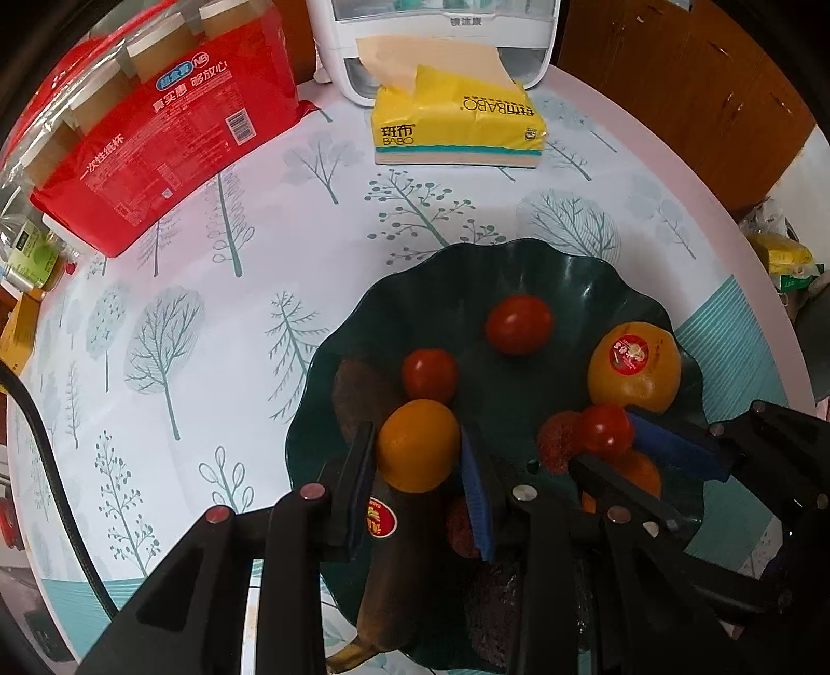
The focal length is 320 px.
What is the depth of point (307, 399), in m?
0.147
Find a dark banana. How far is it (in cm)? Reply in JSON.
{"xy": [385, 570], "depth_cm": 10.9}
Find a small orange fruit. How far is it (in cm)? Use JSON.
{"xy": [417, 451], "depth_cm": 10.3}
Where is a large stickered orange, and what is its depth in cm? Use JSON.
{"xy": [634, 367], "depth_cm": 11.8}
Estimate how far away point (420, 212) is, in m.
0.210
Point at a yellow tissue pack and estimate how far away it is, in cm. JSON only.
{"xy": [456, 122], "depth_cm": 18.6}
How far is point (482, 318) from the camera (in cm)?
17.3
